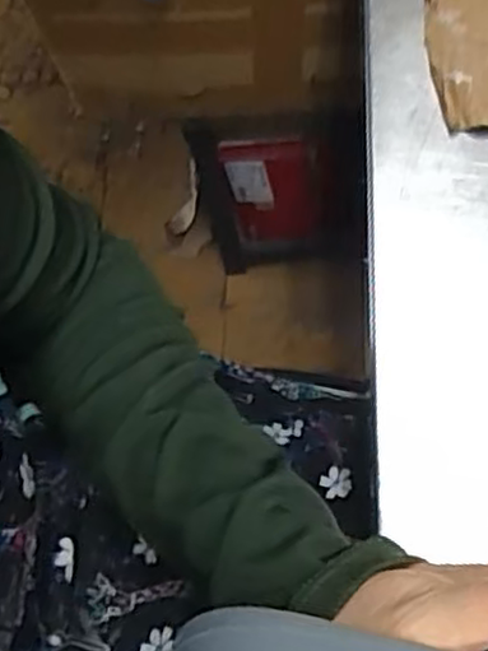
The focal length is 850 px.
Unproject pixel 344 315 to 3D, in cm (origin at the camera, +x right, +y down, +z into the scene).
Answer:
(15.2, -1.5, 126.5)

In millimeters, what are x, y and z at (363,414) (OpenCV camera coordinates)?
(74, 55, 514)

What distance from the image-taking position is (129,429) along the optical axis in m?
0.325

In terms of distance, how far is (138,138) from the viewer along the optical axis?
144.5 centimetres

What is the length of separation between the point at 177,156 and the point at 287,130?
497 millimetres

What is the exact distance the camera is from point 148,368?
1.100 ft

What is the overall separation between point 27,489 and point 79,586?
0.109 meters

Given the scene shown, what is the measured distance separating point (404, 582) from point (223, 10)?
638 mm

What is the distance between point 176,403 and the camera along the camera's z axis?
319 millimetres

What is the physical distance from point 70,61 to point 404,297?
55.7 cm

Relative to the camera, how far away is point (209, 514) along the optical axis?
28.1 centimetres

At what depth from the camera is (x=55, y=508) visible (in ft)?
1.239

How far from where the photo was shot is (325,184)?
115.0 cm

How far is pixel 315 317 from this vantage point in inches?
50.47

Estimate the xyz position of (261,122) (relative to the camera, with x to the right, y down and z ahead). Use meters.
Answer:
(0.021, -0.224, 0.944)

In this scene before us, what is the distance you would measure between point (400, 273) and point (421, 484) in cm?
10.5

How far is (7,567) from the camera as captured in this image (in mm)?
269
